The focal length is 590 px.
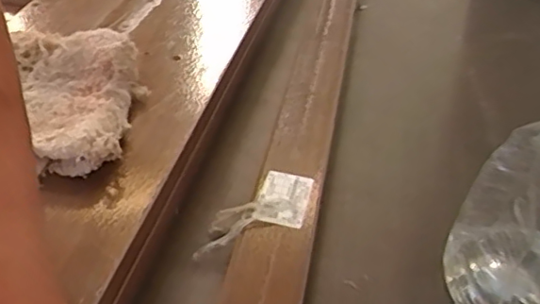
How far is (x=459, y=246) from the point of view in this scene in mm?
456

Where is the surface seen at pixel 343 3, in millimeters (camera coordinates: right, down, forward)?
(93, -188, 756)

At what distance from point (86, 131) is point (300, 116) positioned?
0.223 m

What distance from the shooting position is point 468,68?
2.391ft

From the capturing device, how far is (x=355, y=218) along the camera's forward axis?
0.516 metres

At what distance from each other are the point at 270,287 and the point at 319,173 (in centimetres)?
12.5

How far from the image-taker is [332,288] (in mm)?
444

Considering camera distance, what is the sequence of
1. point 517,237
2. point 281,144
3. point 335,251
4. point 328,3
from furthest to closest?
point 328,3 → point 281,144 → point 335,251 → point 517,237

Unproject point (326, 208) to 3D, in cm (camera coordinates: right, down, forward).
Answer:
(5.0, 5.0, 52.2)

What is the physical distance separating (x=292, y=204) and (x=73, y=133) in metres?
0.181

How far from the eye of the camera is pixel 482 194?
1.457ft

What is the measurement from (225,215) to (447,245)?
0.578 feet

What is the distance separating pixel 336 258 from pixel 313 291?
0.037m

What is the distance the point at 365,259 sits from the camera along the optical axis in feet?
1.537

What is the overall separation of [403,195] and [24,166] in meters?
0.352

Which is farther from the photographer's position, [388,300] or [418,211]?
[418,211]

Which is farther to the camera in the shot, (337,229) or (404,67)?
(404,67)

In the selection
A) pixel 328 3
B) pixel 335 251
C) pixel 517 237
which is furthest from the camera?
pixel 328 3

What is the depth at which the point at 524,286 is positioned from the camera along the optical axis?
416 mm

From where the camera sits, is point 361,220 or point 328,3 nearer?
point 361,220

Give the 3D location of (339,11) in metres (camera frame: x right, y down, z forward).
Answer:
(0.088, -0.177, 0.753)

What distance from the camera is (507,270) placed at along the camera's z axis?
1.398 ft

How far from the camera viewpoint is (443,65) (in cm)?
76.9
